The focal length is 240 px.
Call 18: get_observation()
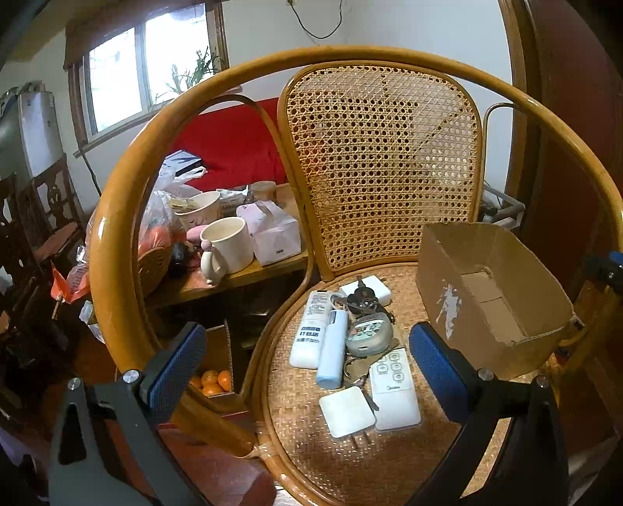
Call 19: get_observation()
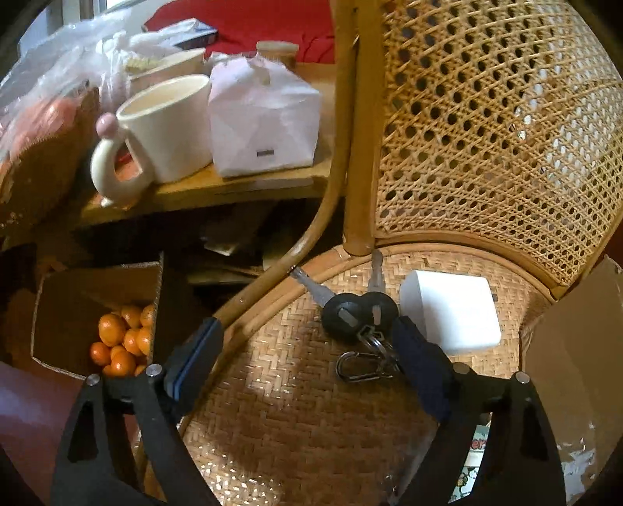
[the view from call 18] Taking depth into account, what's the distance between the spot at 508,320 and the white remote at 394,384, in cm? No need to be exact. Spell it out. twenty-three centimetres
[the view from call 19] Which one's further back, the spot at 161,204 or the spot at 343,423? the spot at 161,204
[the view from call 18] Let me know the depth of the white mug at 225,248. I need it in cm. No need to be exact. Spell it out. forty-four centimetres
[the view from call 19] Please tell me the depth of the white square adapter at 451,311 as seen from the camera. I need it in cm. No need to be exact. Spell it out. twelve centimetres
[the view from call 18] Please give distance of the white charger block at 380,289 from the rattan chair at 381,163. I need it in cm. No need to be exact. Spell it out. twenty-one centimetres
